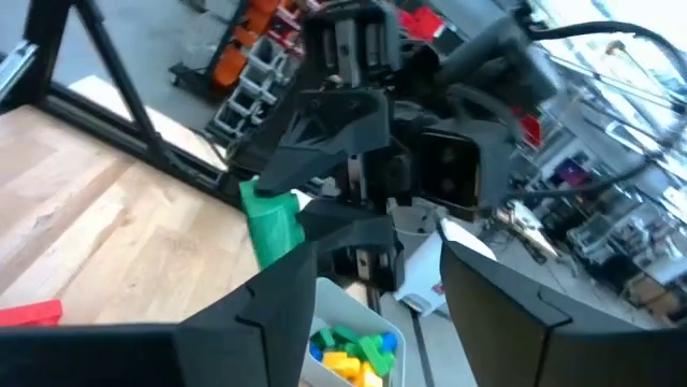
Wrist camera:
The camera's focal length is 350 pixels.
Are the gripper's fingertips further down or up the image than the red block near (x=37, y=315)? The gripper's fingertips are further up in the image.
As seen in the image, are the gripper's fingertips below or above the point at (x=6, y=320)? The gripper's fingertips appear above the point at (x=6, y=320) in the image.
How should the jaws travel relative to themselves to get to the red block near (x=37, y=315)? 330 millimetres left, 185 millimetres down and 192 millimetres forward to get there.
